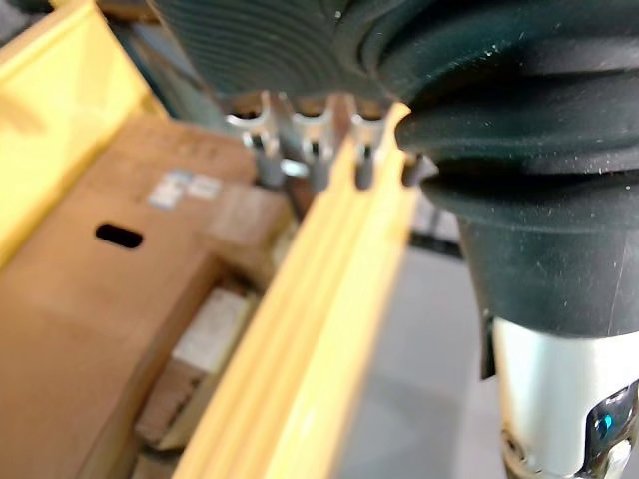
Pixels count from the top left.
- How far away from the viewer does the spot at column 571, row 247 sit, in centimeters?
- 5.2 cm
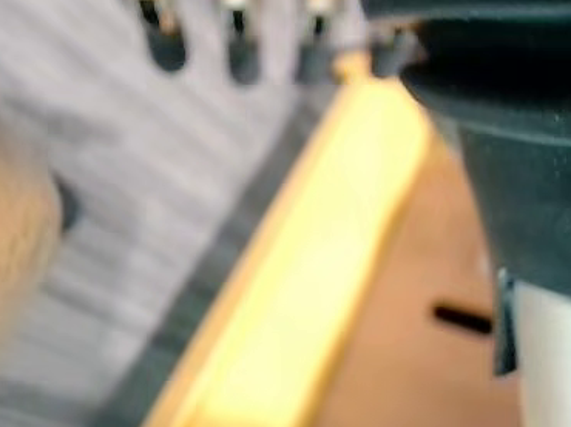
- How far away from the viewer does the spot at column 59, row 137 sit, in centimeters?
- 55.2 cm
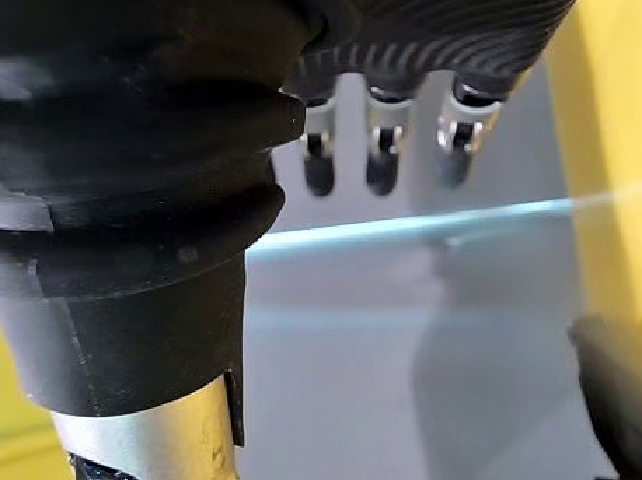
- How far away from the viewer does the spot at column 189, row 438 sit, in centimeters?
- 9.6 cm
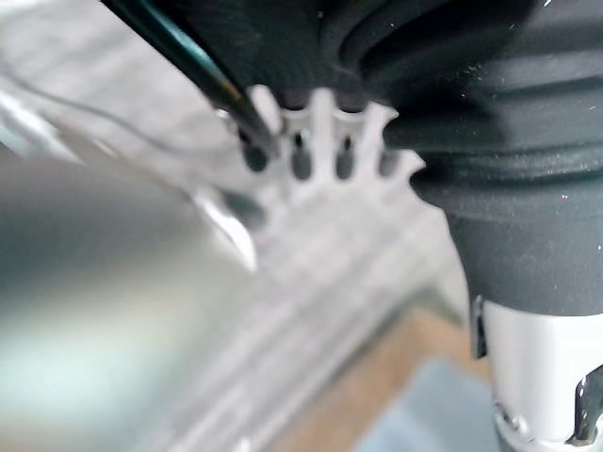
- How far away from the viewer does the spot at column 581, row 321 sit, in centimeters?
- 6.2 cm
